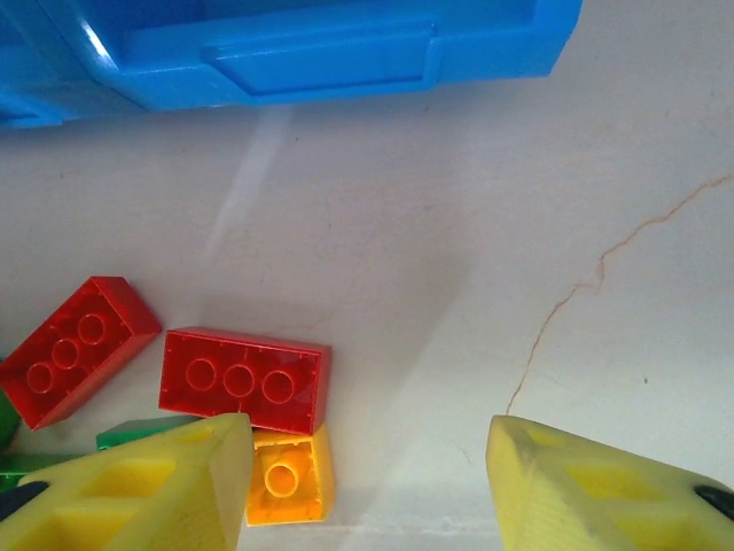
(1) Give me the depth of the small orange block seen at (289, 476).
Solution: about 17.5 centimeters
(2) Compute the depth of the red block seen at (243, 379) in camera coordinates.
Solution: about 17.5 centimeters
(3) Are the camera and the surface at (176, 105) separated by more than 9 centimeters?
Solution: yes
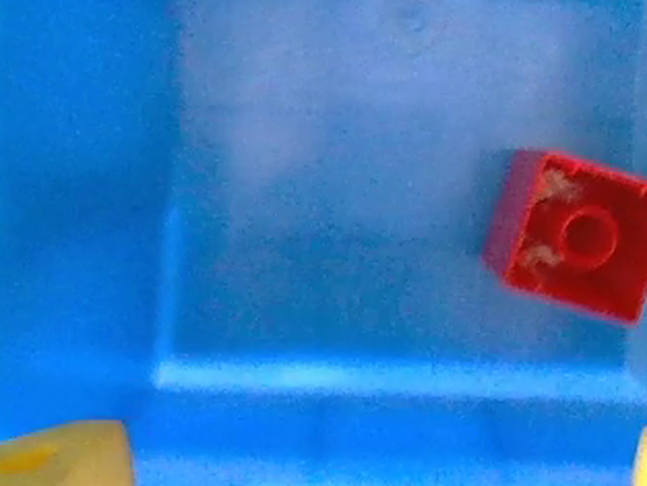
(4) Give me the depth of the red brick seen at (581, 234).
Solution: about 18.1 centimeters
(5) Compute the depth of the surface at (65, 470) in camera coordinates.
Solution: about 8.1 centimeters
(6) Are the camera and the surface at (315, 466) separated by more than 40 centimeters?
Solution: no
